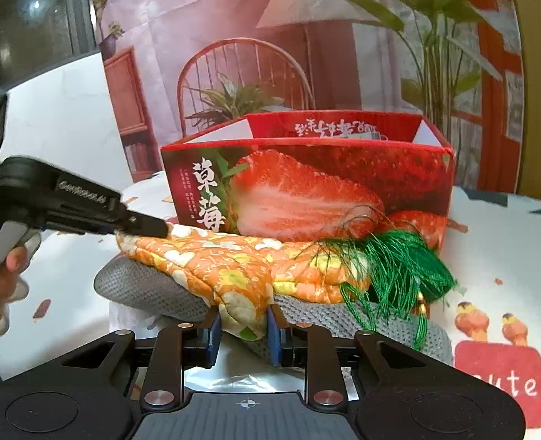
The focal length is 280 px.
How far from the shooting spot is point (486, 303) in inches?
8.37

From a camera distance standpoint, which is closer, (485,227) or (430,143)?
(430,143)

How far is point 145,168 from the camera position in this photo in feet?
3.259

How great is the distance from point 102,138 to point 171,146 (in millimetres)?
1030

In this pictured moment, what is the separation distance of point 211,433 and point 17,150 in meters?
1.373

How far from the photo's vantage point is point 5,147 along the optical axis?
80.4 centimetres

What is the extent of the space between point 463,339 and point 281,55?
0.667 meters

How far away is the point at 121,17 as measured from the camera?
710 millimetres

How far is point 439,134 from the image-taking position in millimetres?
263

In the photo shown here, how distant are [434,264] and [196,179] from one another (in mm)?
258

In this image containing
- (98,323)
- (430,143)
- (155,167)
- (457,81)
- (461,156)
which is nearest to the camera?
(98,323)

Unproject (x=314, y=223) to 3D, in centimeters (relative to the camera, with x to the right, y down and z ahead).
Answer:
(4.3, 0.3, 28.2)

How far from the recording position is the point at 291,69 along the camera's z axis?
24.70 inches

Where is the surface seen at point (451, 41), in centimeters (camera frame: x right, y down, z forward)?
(39.3, -38.6, 43.3)

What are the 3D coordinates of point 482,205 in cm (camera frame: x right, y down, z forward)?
(35.2, -3.3, 38.3)

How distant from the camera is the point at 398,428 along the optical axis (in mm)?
42

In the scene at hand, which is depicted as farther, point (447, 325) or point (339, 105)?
point (339, 105)

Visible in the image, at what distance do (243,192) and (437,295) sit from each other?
0.695 feet

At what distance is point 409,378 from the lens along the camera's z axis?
0.192 feet

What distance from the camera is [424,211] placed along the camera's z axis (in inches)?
9.08

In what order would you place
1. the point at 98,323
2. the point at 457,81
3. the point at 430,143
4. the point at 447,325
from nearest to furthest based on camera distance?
the point at 447,325 → the point at 98,323 → the point at 430,143 → the point at 457,81

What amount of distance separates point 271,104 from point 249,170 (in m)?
0.477

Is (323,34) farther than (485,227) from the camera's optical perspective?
Yes
